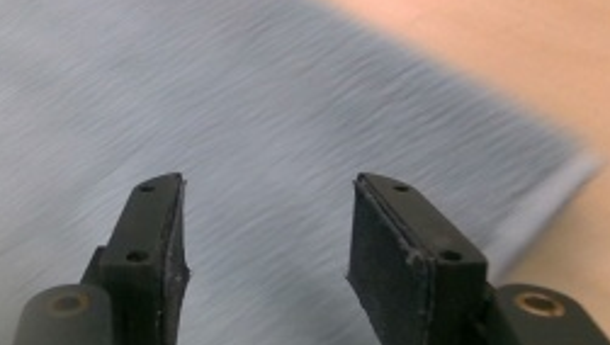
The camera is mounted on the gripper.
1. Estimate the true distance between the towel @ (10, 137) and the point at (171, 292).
6.2in.
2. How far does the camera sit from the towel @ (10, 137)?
7.7in.
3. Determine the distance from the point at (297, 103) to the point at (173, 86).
2.0in.
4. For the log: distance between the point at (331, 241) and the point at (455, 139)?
2.1in.
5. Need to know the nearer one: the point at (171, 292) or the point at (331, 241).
The point at (171, 292).
